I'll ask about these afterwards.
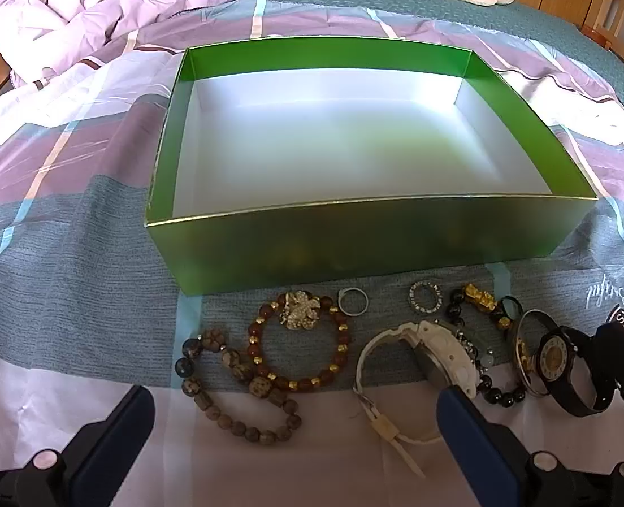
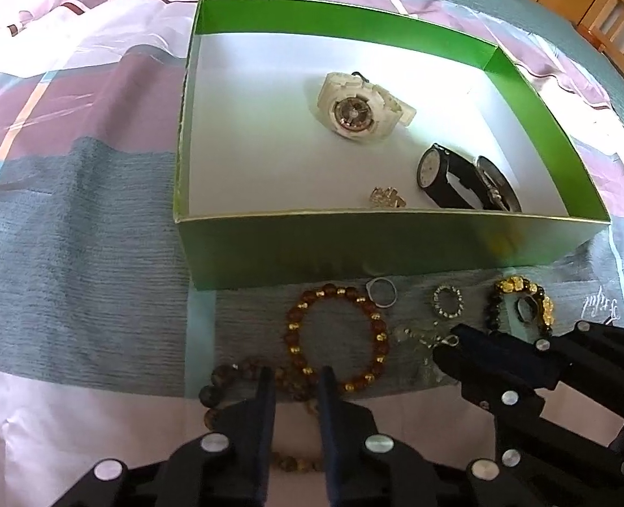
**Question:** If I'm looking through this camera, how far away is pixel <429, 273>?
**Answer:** About 20.8 centimetres

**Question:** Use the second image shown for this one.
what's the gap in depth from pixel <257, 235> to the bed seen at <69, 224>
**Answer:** About 3.3 centimetres

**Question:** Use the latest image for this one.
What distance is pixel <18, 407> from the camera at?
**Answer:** About 12.1 centimetres

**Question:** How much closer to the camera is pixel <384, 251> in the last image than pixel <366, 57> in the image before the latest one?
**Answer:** 11.6 centimetres

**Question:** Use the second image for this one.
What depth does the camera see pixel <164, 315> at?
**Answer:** About 16.6 centimetres

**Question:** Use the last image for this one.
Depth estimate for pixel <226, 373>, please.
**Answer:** About 16.0 centimetres

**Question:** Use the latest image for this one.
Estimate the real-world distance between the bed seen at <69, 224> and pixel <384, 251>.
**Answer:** About 17.6 centimetres

